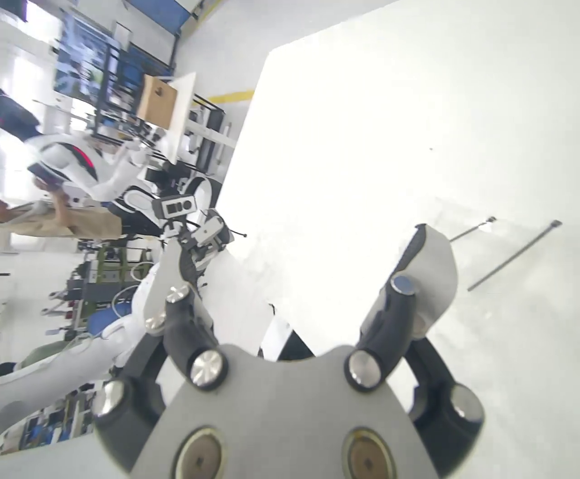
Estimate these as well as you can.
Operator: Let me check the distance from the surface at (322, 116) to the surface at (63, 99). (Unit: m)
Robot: 5.370 metres
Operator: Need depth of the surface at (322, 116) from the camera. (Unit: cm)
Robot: 41.0 centimetres
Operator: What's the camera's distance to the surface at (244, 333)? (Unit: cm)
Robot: 171.7 centimetres
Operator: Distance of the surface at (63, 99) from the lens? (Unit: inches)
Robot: 133.7 inches
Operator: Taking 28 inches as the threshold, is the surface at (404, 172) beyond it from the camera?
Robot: no
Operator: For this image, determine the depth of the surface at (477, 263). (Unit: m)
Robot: 0.226 metres
